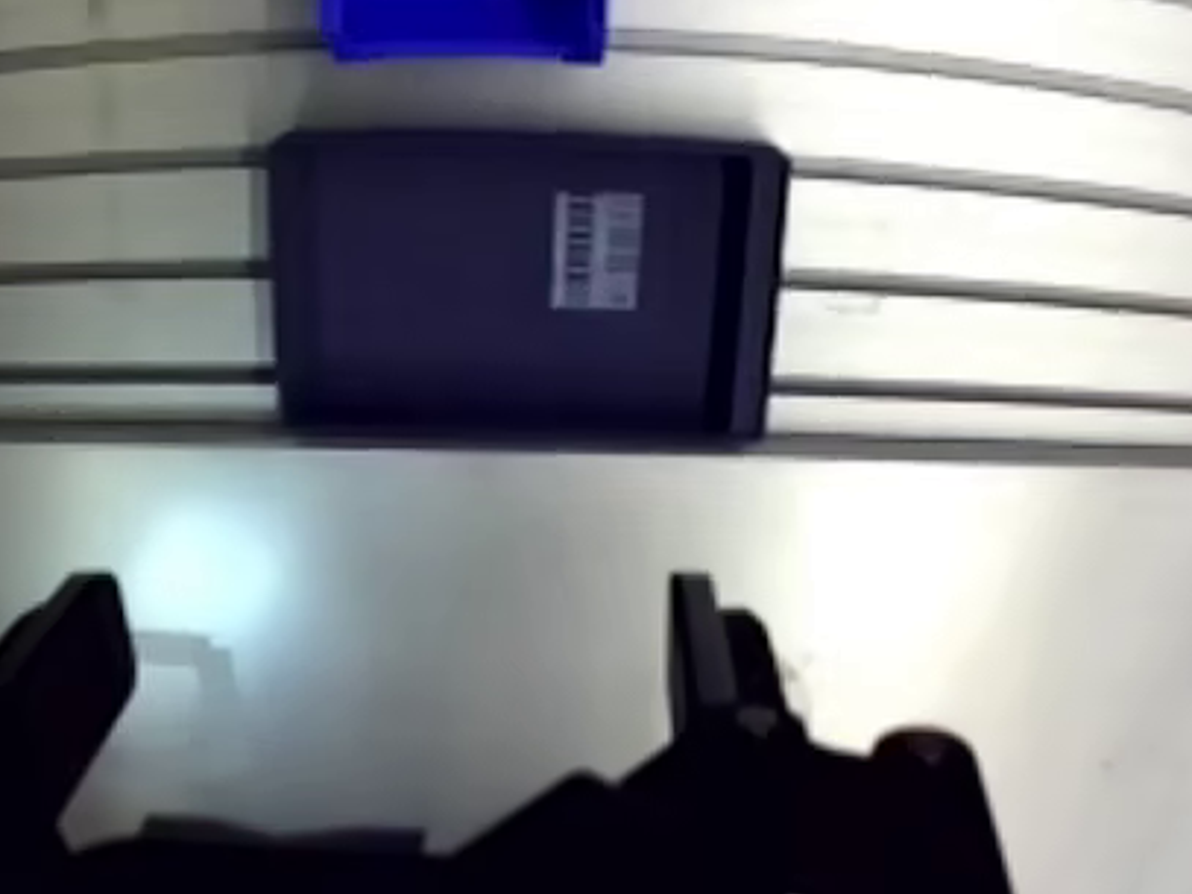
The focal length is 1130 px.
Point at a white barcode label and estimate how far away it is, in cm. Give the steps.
Location: (598, 218)
Edge pixels: (597, 194), (597, 309)
Apparent span = 309 - 194 = 115 px
Real span ~ 4.9 cm
Distance from the camera = focal length * real span / apparent span = 1130 * 4.9 / 115 = 48.1 cm
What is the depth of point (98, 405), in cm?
49.9
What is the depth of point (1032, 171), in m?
0.46
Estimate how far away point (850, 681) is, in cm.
56.3
